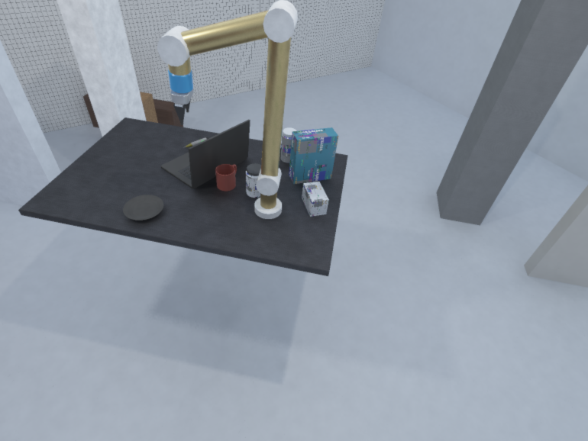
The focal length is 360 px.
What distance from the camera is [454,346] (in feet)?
6.783

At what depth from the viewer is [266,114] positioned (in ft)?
3.646

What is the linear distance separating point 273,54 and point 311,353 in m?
1.553

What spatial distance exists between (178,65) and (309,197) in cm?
63.7

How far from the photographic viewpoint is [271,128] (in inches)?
44.64

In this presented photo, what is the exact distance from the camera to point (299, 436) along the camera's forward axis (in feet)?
5.516

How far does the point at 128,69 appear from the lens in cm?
220.9

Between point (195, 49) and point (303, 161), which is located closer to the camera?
point (195, 49)

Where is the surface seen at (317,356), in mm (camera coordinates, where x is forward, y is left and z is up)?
(1965, -127, -742)

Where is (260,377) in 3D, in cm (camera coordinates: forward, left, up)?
(186.4, 17.5, -81.0)

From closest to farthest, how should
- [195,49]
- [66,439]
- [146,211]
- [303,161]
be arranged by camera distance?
1. [195,49]
2. [146,211]
3. [303,161]
4. [66,439]

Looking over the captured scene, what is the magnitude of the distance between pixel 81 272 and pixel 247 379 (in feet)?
4.135

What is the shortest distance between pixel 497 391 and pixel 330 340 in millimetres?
908

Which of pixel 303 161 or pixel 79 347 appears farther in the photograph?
pixel 79 347

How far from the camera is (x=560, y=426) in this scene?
178.8cm

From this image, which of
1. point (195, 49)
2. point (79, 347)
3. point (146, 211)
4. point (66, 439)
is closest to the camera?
point (195, 49)

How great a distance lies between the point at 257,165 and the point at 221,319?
107.2 cm

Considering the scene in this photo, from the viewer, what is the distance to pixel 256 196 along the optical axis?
145.3 centimetres

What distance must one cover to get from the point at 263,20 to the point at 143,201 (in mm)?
819

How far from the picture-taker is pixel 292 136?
1.447m

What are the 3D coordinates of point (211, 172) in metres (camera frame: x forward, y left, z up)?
(1.507, 0.342, 0.203)

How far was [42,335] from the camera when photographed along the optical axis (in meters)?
1.948
